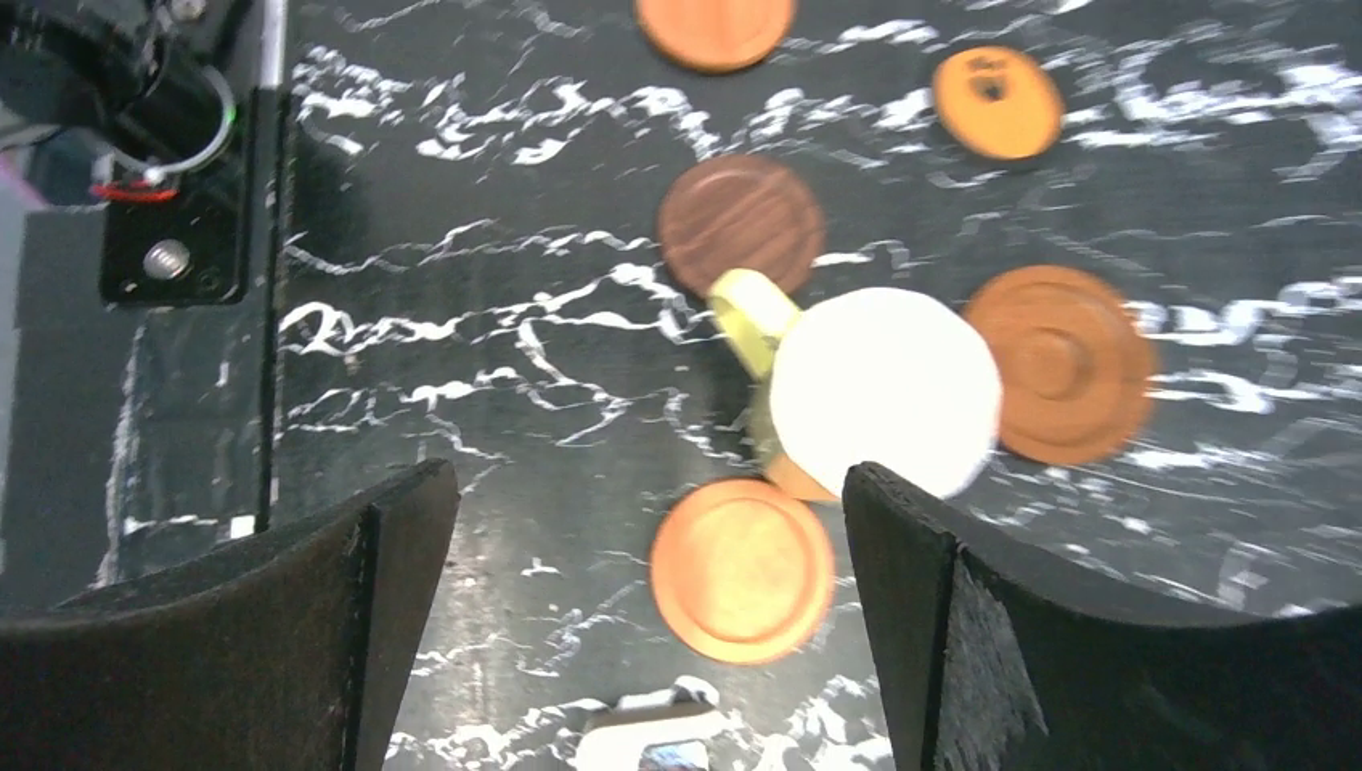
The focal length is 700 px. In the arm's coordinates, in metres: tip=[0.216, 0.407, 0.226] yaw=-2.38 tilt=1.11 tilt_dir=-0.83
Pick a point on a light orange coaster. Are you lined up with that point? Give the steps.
Light orange coaster: pixel (999, 103)
Where the gripper would land if lowered straight down: (645, 523)
Offset right in the image ≈ 0.209 m
Offset up in the image ≈ 0.240 m
Image right, in the arm's axes = (cos(yaw), sin(yaw)) = (cos(-2.38), sin(-2.38)) = (-0.724, -0.690)
Image up, in the arm's axes = (-sin(yaw), cos(yaw)) = (0.690, -0.724)
Move = offset right × image right + offset up × image up = 0.209 × (-0.724, -0.690) + 0.240 × (0.690, -0.724) = (0.014, -0.318) m
Target = tip + move = (0.216, 0.407) + (0.014, -0.318) = (0.230, 0.089) m
Length of the move = √(0.014² + (-0.318)²) = 0.318 m
Lined up (within 0.02 m)? 0.318 ≥ 0.02, so no
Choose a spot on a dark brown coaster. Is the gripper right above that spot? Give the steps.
Dark brown coaster: pixel (739, 216)
Where the gripper would land if lowered straight down: (645, 523)
Offset right in the image ≈ 0.051 m
Offset up in the image ≈ 0.164 m
Image right, in the arm's axes = (cos(yaw), sin(yaw)) = (cos(-2.38), sin(-2.38)) = (-0.724, -0.690)
Image up, in the arm's axes = (-sin(yaw), cos(yaw)) = (0.690, -0.724)
Move = offset right × image right + offset up × image up = 0.051 × (-0.724, -0.690) + 0.164 × (0.690, -0.724) = (0.076, -0.154) m
Target = tip + move = (0.216, 0.407) + (0.076, -0.154) = (0.292, 0.253) m
Length of the move = √(0.076² + (-0.154)²) = 0.172 m
Lined up (within 0.02 m)? 0.172 ≥ 0.02, so no
